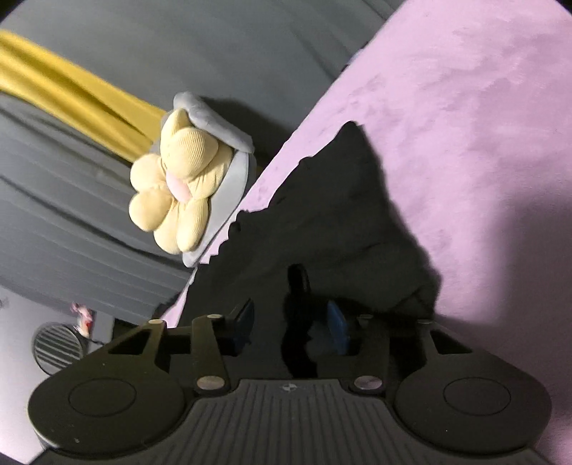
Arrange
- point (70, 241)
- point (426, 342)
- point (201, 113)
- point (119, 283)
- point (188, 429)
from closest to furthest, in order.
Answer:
1. point (188, 429)
2. point (426, 342)
3. point (201, 113)
4. point (70, 241)
5. point (119, 283)

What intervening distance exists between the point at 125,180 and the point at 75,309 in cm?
138.4

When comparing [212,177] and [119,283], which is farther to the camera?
[119,283]

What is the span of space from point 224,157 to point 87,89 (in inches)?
29.46

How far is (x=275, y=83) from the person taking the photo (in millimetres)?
844

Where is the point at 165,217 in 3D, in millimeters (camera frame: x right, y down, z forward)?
(-447, -97, 891)

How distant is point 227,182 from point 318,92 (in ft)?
1.670

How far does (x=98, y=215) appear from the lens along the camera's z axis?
3.451 feet

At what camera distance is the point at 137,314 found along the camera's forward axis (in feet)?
5.557

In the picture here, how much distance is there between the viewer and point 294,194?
224 millimetres

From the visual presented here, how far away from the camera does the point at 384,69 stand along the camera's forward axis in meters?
0.199

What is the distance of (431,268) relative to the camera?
117 mm

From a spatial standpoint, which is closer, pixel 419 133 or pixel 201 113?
pixel 419 133

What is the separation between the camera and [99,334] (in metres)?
1.545

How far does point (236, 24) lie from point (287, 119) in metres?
0.424

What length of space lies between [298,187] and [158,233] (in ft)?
2.733

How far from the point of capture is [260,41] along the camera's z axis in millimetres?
733

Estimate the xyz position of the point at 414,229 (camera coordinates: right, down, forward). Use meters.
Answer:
(0.068, -0.008, 0.133)

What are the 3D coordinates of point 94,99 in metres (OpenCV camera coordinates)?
(-0.810, -0.601, 0.768)

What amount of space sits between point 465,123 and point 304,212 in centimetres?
12.7

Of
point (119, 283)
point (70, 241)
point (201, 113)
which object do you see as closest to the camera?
point (201, 113)

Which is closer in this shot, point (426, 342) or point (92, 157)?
point (426, 342)

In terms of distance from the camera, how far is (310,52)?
0.786 metres
